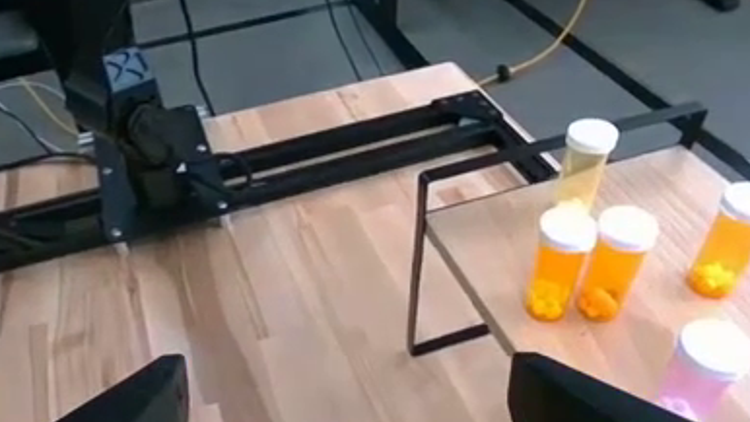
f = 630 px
Q: Robot, how far forward along the tool axis is the yellow medicine bottle at (568, 228) from your fingertips?
A. 2 in
B. 8 in
C. 4 in
D. 17 in
A: B
Q: How far do I need to slide sideways to line up with the yellow medicine bottle at (568, 228)?
A. right 5 in
B. left 5 in
A: A
